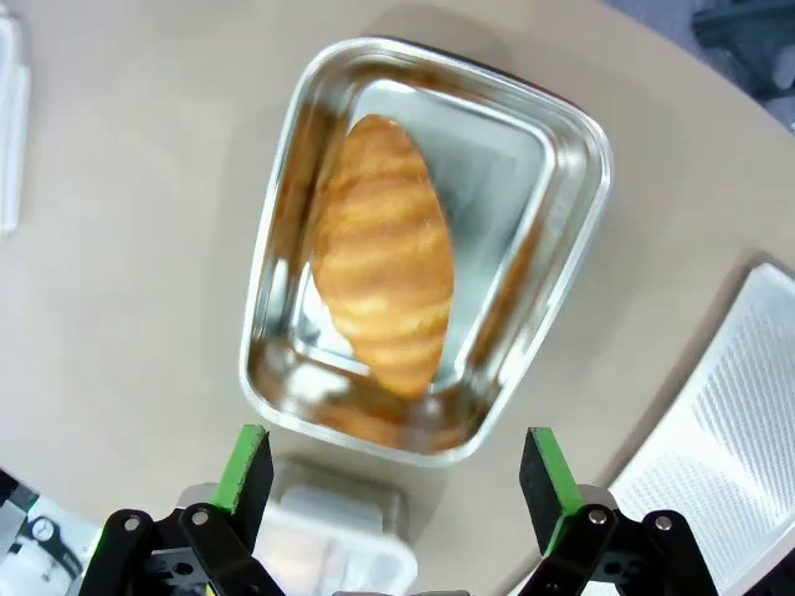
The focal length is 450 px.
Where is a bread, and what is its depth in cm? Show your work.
Pixel: (381, 263)
Edges: (314, 257), (452, 257)
Apparent size = 452 - 314 = 138 px
Physical size ≈ 6.3 cm
Depth = focal length · physical size / apparent size = 450 · 6.3 / 138 = 20.5 cm
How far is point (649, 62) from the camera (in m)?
0.180
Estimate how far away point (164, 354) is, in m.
0.278
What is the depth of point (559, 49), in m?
0.183
